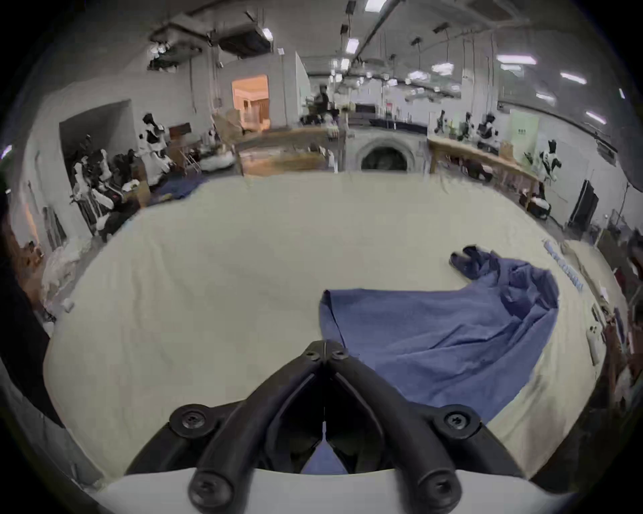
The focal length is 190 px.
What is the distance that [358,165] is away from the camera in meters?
1.212

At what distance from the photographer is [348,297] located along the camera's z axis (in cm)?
26.2

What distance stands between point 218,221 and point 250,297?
0.997 ft

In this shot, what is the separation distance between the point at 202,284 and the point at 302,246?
0.688 ft

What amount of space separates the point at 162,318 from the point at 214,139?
370.8 centimetres

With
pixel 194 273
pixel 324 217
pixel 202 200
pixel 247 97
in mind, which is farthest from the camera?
pixel 247 97

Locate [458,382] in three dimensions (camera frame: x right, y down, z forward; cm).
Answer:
(17.0, 15.6, 16.3)

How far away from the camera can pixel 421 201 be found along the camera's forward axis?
1.871 ft

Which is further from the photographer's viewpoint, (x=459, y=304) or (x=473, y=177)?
(x=473, y=177)

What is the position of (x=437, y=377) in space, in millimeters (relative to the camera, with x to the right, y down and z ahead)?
(141, 146, 175)

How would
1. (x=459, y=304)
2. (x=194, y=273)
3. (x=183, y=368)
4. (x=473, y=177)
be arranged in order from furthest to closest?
(x=473, y=177)
(x=194, y=273)
(x=459, y=304)
(x=183, y=368)

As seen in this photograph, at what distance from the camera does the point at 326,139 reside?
1244mm

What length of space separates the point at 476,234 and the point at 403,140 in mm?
972

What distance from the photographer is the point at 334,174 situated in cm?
77.5

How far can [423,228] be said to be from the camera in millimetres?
444

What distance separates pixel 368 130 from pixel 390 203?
81.9 cm

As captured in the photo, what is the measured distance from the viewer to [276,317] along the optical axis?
0.264 m

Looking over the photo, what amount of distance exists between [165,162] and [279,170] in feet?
9.001

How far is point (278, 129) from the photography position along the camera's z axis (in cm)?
120.9

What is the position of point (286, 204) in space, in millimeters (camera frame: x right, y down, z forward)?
(-106, -158, 545)

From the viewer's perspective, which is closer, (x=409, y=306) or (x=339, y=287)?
(x=409, y=306)

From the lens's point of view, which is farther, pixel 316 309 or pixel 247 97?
pixel 247 97

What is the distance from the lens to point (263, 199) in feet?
1.904
